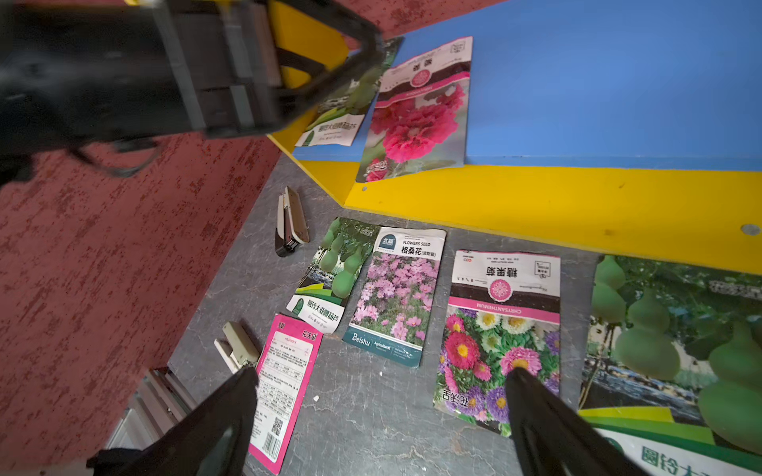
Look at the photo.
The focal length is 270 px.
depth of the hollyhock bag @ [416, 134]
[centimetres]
26.7 cm
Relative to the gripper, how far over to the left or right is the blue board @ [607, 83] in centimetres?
16.8 cm right
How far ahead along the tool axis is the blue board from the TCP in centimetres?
15.9 cm
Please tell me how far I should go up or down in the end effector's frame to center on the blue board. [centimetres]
9.2 cm up
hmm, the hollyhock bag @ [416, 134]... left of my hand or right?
Right
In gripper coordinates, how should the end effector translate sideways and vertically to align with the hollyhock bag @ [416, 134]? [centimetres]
3.9 cm right, then 5.1 cm up
